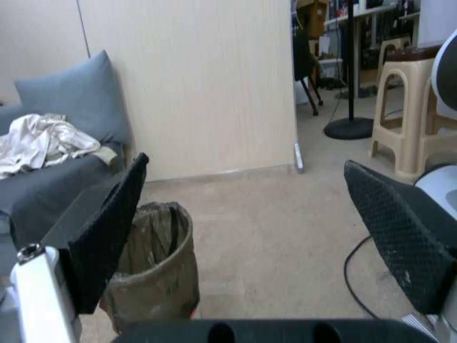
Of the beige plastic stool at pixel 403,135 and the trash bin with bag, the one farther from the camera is the beige plastic stool.
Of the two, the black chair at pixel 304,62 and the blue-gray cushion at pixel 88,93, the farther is the black chair.
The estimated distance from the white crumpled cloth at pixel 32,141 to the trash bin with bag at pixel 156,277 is 124.2 cm.
